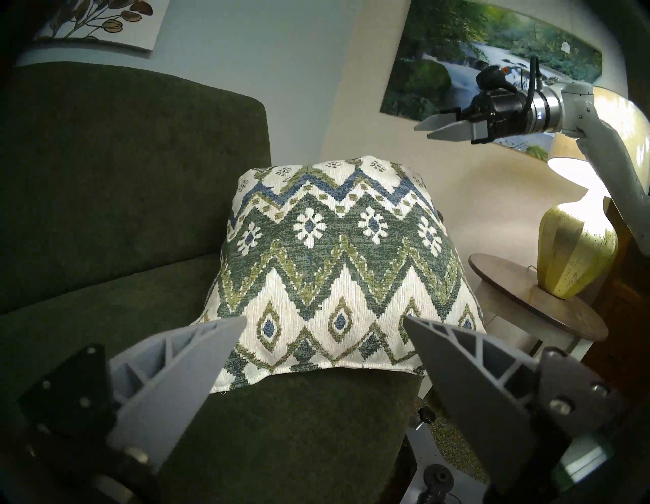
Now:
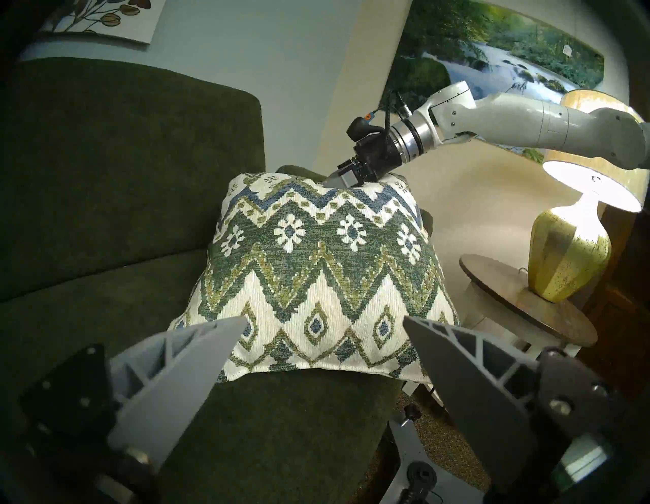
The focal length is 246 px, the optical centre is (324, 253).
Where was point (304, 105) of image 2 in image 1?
[306, 110]
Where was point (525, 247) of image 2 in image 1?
[533, 245]
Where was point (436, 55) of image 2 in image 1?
[436, 56]
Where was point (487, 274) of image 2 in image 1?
[497, 272]
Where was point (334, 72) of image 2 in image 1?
[335, 76]
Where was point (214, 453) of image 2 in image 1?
[237, 462]
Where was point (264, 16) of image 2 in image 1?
[265, 22]
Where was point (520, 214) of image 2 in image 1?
[526, 212]
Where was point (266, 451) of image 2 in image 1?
[290, 458]
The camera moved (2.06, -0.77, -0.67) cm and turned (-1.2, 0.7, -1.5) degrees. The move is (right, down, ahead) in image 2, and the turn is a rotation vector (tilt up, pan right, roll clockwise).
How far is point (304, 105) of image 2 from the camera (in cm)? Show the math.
Match in image 1: (306, 110)
Lens distortion: small
Corrected for the turn = (306, 110) rotated by (1.2, -0.7, 1.5) degrees = (307, 102)
Parallax in x = 307 - 304 = 3 px, too small to triangulate
Depth by eye: about 139.8 cm
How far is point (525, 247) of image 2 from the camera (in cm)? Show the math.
Match in image 1: (533, 245)
Lens distortion: too large to triangulate
Depth by eye: about 121.0 cm
